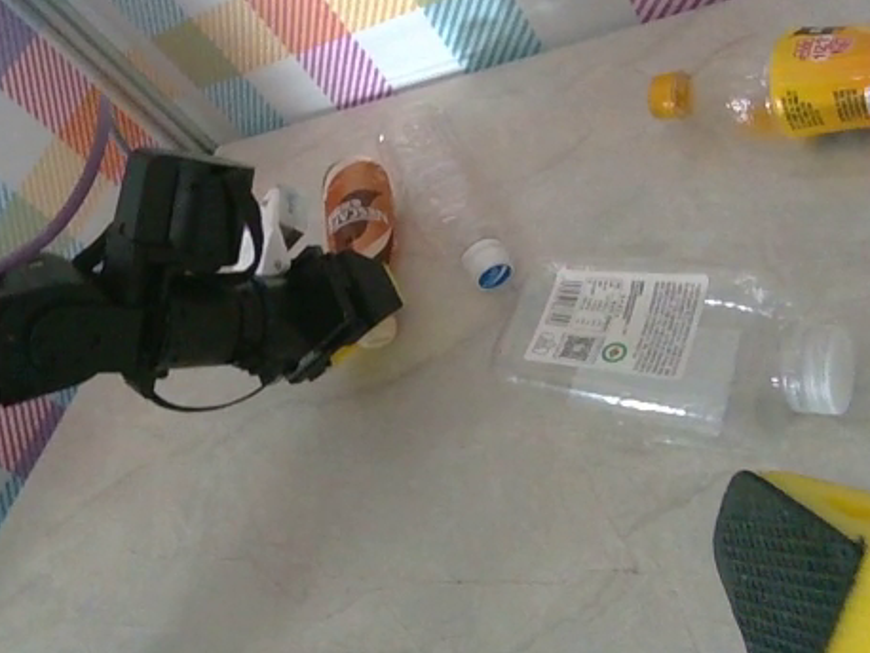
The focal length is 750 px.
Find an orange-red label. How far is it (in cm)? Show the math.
Position in the image: (840, 78)
Endpoints: (857, 28), (867, 126)
Apparent size = √((867 − 857)² + (126 − 28)²) = 99 px
Actual size ≈ 5.2 cm
Distance from the camera = focal length × actual size ÷ apparent size = 750 × 5.2 ÷ 99 = 39.4 cm
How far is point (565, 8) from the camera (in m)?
0.626
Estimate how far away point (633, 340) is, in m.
0.372
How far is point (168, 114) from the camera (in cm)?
97.7
